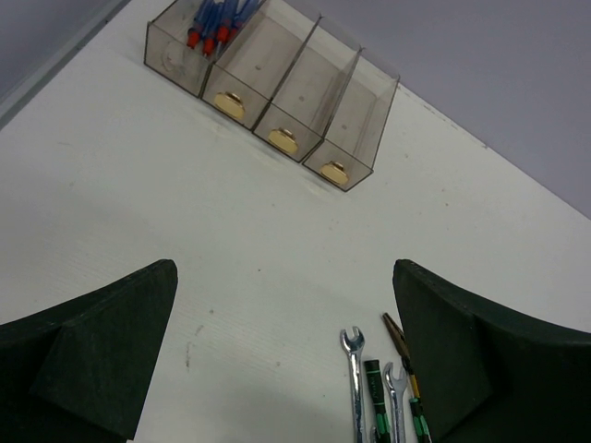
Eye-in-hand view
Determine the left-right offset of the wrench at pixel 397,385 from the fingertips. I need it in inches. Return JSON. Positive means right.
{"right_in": 5}
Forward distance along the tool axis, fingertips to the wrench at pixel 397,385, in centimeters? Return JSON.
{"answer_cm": 5}
